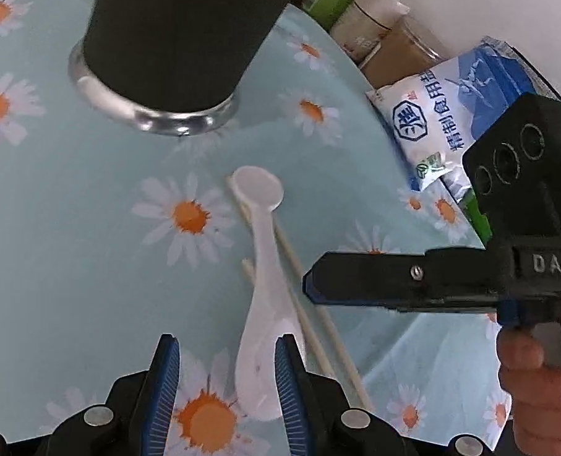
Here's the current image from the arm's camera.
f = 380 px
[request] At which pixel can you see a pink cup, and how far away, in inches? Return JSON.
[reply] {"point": null, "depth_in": null}
[request] Find the depth of the surface at (398, 366). In inches, please. Return JSON.
[reply] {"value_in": 8.9}
[request] How far do you reckon the white spoon at (259, 271) is from the surface at (119, 366)? In inches, please. Return JSON.
[reply] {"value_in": 3.2}
[request] How far away from the viewer does the surface at (295, 387) sit? In inches, please. Return JSON.
[reply] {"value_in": 3.5}
